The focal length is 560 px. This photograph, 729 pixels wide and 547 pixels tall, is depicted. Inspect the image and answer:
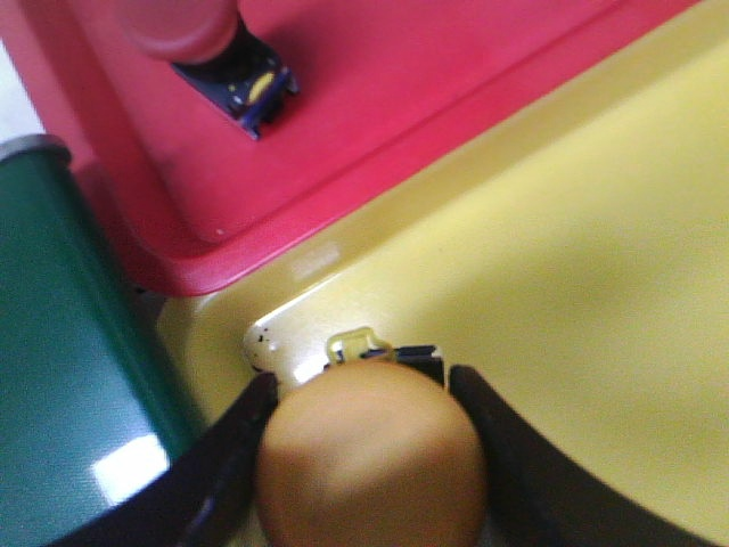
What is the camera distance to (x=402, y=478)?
8.6cm

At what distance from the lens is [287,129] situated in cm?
24.0

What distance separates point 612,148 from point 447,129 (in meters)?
0.072

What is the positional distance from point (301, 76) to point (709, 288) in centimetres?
18.3

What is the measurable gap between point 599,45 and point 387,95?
8.2 cm

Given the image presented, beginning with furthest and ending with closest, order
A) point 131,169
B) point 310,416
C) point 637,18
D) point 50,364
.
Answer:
point 131,169
point 637,18
point 50,364
point 310,416

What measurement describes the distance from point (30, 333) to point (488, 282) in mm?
159

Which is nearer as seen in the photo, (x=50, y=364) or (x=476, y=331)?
(x=50, y=364)

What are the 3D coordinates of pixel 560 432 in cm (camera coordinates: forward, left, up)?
(21.3, -7.6, -6.5)

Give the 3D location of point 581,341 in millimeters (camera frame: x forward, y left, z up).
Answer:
(217, -85, -31)

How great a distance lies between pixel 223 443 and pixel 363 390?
0.94 inches

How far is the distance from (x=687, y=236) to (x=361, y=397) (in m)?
0.179

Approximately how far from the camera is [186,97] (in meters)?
0.248

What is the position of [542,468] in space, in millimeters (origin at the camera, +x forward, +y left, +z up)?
(78, -25, -29)

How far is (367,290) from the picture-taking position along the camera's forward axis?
0.747 feet

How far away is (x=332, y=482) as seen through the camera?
86 mm

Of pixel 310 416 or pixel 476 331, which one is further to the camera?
pixel 476 331

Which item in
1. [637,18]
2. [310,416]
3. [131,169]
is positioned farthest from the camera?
[131,169]

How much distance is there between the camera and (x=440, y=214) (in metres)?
0.228

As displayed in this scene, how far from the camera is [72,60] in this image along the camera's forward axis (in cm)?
23.9

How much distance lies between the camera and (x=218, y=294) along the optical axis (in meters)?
0.205

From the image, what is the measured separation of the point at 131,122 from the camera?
0.247m
